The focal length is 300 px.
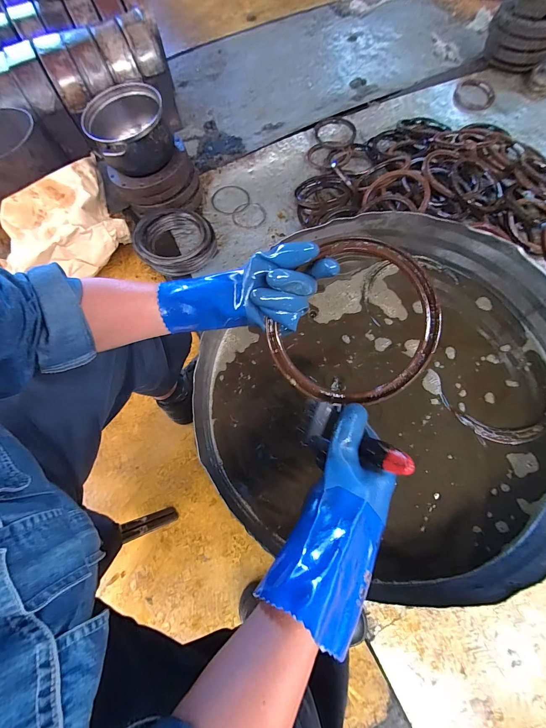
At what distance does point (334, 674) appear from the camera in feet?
1.195

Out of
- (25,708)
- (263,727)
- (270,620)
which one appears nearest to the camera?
(25,708)

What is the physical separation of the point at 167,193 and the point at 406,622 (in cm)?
120.8

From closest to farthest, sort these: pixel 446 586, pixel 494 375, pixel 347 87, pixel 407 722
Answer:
pixel 446 586 → pixel 494 375 → pixel 407 722 → pixel 347 87

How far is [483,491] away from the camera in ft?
1.411

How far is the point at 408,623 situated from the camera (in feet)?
2.001

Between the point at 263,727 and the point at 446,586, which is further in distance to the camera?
the point at 446,586

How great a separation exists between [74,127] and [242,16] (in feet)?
3.976

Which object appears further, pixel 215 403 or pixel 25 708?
pixel 215 403

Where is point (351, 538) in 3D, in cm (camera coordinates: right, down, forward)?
(6.9, 15.1, 26.0)

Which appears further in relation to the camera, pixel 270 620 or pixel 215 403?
pixel 215 403

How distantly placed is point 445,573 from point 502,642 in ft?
1.344

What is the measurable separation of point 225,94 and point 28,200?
902 mm

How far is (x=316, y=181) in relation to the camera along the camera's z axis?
3.252 ft

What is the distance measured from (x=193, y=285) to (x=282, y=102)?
4.258 feet

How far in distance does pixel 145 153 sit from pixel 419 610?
127.3cm

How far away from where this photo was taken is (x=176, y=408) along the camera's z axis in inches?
28.12

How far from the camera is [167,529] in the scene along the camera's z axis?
0.699 meters

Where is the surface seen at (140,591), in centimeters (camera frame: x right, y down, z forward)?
(-29.3, 50.3, 66.1)

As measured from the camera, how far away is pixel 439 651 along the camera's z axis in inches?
23.13

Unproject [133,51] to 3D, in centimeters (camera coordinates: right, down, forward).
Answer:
(-45.3, -101.5, 97.0)

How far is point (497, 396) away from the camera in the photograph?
477mm

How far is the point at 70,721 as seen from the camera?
164mm
